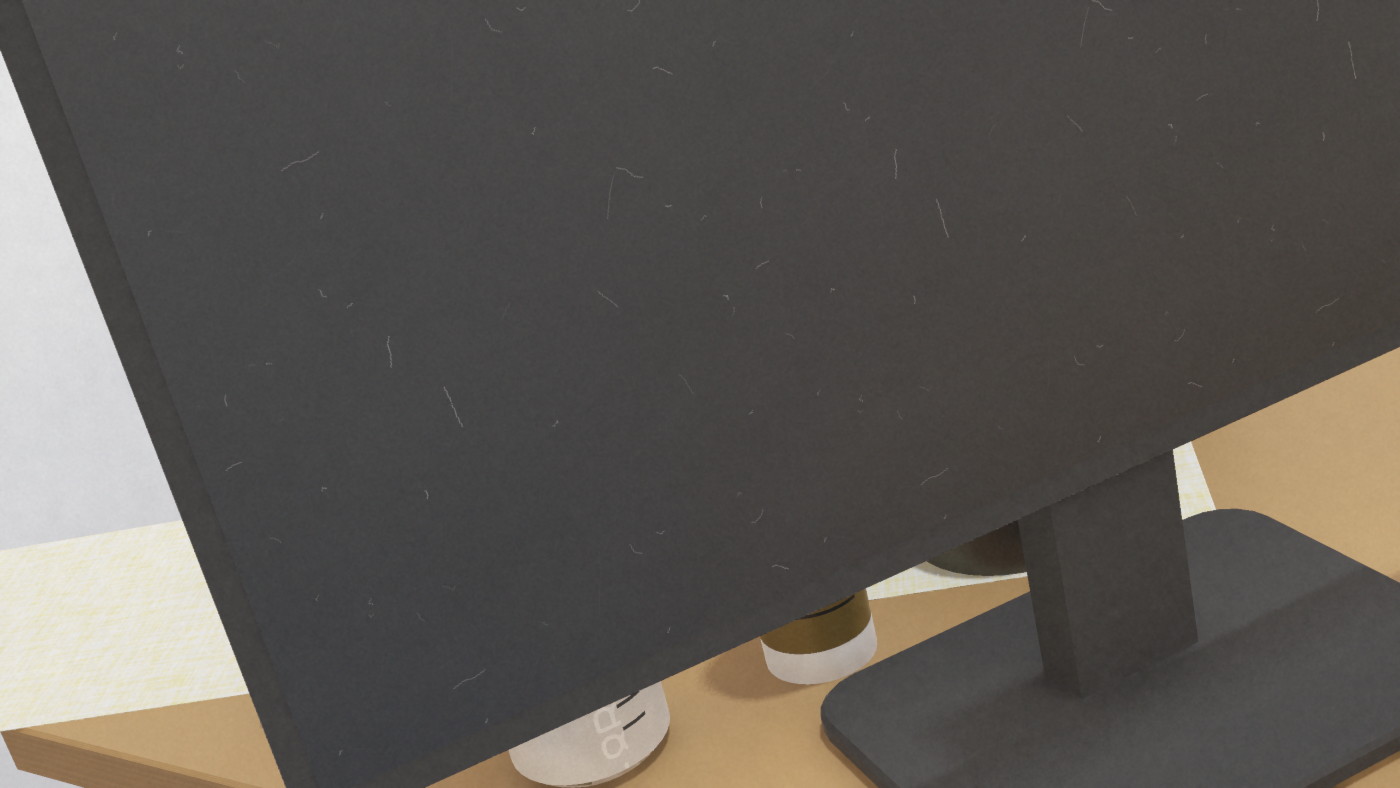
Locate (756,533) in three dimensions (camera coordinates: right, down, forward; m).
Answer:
(0.018, 0.046, 0.593)

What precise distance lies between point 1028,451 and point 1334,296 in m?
0.137

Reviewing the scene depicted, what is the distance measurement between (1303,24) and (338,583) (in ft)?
1.230

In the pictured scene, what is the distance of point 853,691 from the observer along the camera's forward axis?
726 millimetres

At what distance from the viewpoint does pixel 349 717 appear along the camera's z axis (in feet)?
1.808

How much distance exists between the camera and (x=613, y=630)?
1.907ft

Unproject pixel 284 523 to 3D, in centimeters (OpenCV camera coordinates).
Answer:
(-12.0, 3.7, 52.5)

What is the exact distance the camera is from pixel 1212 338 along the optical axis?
2.132ft

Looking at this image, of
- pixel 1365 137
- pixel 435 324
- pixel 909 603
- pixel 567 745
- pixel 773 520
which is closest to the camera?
pixel 435 324

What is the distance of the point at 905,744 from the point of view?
68.7cm

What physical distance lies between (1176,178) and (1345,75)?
77mm

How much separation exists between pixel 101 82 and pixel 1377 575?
51.3cm

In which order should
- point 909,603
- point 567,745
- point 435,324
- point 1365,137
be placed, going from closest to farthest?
1. point 435,324
2. point 1365,137
3. point 567,745
4. point 909,603

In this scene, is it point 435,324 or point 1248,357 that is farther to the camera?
point 1248,357

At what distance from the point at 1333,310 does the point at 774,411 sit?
0.230 metres

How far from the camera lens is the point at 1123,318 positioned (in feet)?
2.069

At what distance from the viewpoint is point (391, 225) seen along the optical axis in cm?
51.2

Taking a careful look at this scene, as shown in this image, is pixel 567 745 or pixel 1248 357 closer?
pixel 1248 357

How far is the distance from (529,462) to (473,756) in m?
0.098

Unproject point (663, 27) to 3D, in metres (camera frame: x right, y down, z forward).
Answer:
(-0.011, -0.107, 0.529)

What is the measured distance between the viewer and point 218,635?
2.994 ft

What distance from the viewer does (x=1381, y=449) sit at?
824mm

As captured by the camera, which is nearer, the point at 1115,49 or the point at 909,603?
the point at 1115,49
